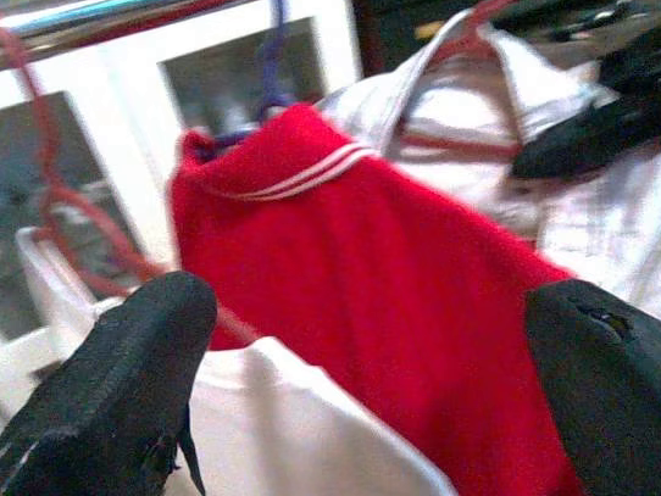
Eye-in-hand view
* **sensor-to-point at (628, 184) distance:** 25.2 cm
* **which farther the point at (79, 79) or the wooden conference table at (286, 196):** no wooden conference table in view
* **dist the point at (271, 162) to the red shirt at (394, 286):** 8.5 cm
